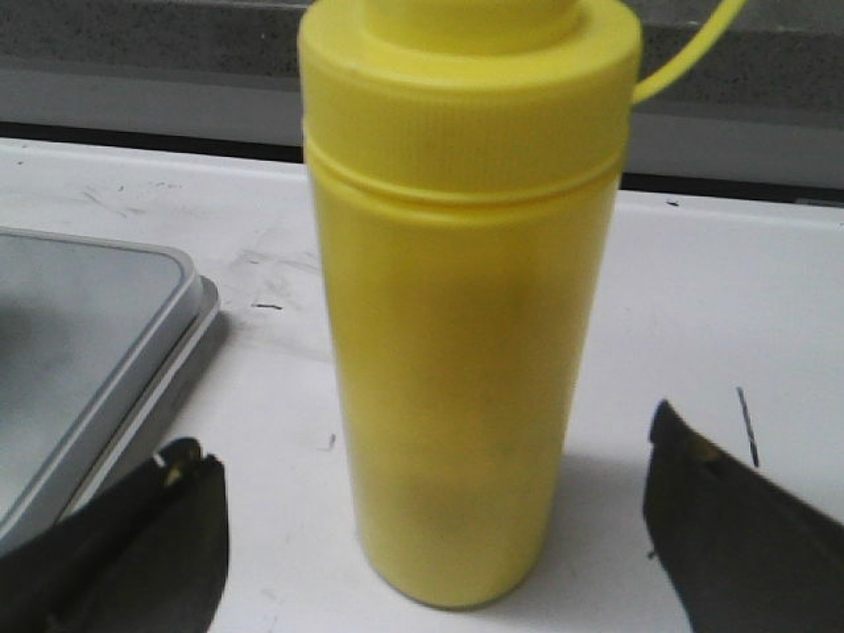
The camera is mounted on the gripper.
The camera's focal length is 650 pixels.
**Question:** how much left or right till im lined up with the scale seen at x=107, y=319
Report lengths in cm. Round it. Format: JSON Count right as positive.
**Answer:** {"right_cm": -12}

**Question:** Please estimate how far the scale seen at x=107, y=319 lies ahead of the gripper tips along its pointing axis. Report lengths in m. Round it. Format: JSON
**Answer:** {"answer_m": 0.13}

